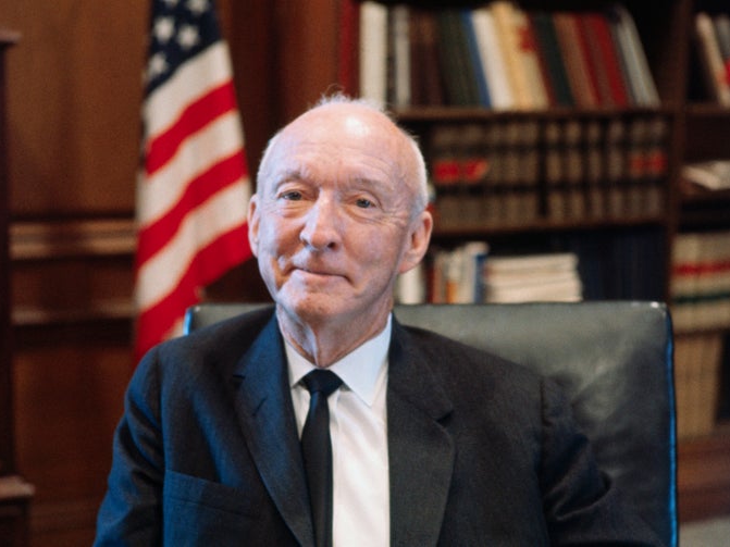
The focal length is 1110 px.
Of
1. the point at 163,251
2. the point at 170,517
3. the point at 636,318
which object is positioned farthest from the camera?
the point at 163,251

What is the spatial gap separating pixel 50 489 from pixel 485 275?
1.39 metres

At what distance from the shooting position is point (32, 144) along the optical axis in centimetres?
298

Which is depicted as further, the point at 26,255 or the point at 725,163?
the point at 725,163

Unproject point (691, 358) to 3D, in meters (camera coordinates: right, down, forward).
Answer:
(1.10, 0.29, 3.74)

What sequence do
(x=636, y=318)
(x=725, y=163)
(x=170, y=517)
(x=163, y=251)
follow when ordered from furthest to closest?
(x=725, y=163), (x=163, y=251), (x=636, y=318), (x=170, y=517)

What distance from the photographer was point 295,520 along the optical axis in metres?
1.43

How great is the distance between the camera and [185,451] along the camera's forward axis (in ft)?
4.86

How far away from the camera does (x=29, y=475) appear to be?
308 centimetres

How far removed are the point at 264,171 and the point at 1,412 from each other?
1166 millimetres

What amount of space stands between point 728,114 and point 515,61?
2.74ft

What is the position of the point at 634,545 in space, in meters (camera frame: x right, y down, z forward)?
(0.37, 0.38, 1.54)

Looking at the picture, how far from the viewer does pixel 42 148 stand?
3001mm

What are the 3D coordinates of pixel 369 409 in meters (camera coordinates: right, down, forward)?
(0.01, 0.19, 1.57)

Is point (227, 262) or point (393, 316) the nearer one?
point (393, 316)

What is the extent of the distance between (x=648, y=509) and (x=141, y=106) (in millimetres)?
1946

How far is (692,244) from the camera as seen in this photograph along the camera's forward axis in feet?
11.9

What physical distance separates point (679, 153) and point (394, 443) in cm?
224

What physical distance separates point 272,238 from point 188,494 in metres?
0.36

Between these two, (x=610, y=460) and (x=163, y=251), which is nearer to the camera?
(x=610, y=460)

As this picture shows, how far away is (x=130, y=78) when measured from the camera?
3.10 m

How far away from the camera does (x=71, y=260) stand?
10.1 feet

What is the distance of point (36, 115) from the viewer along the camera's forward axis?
2.98 m
